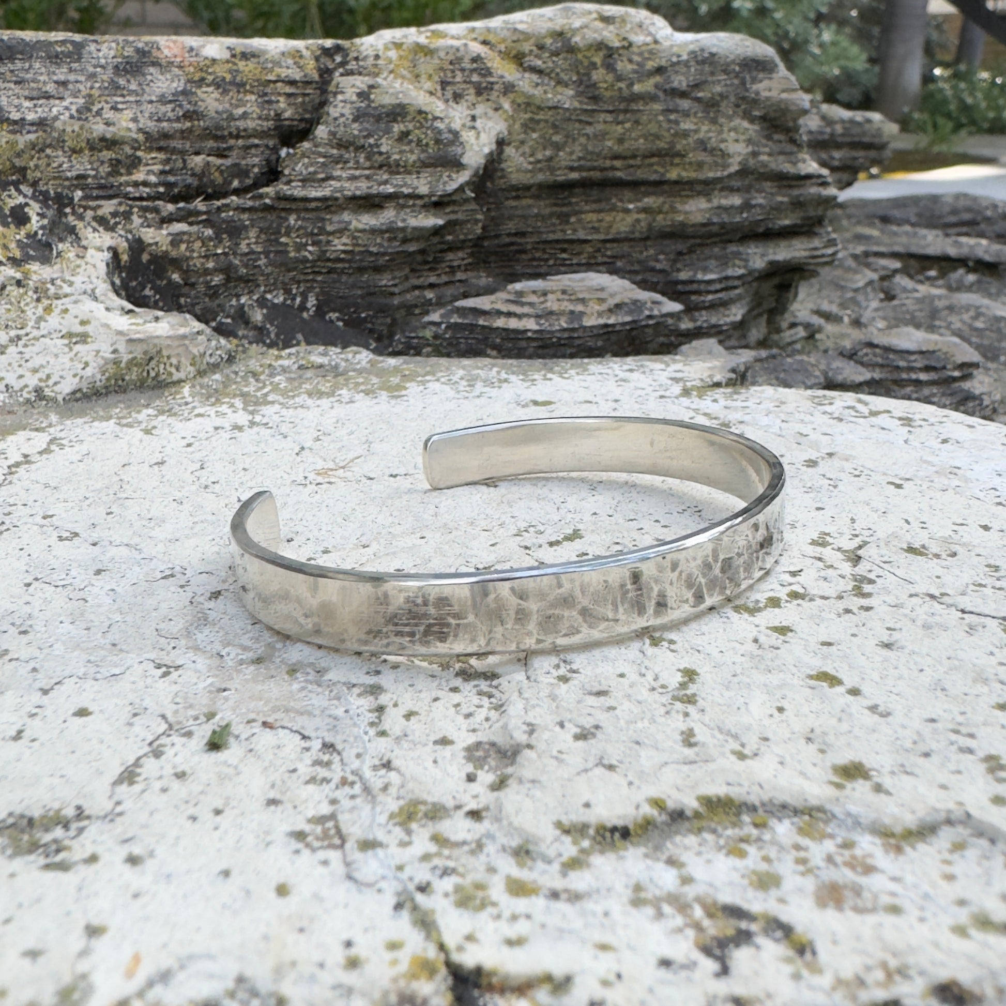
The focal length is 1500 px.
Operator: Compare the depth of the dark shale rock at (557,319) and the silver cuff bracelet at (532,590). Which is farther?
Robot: the dark shale rock
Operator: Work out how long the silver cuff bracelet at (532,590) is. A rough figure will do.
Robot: ~6 cm
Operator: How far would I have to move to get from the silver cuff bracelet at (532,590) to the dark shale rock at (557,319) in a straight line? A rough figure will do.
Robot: ~16 cm
